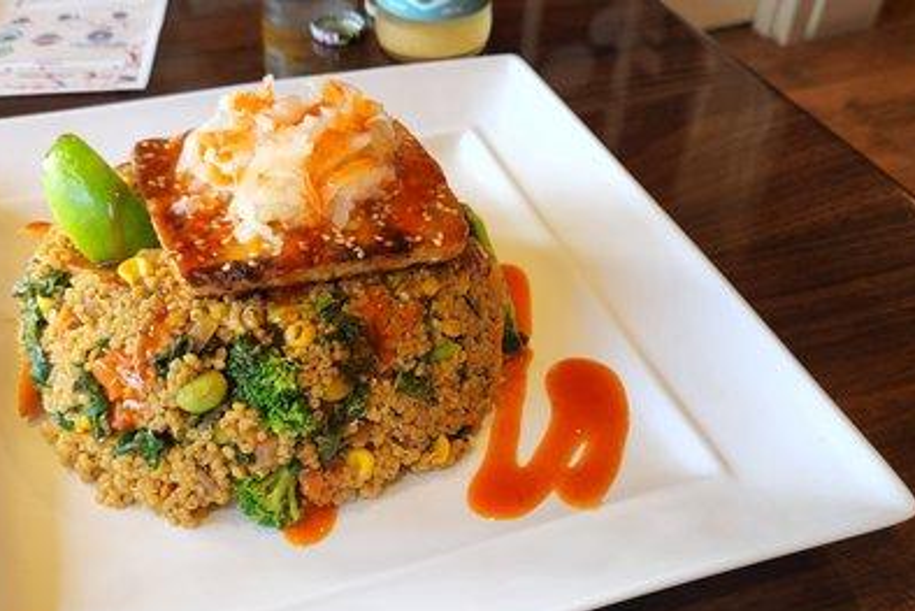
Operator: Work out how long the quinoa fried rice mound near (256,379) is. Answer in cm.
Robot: around 13.3 cm
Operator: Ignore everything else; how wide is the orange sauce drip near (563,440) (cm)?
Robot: around 4.0 cm
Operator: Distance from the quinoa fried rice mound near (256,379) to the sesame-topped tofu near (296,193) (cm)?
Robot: around 5.3 cm
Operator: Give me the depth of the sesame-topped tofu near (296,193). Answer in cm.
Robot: around 39.5 cm
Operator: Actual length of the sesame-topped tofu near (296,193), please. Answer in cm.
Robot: around 9.1 cm
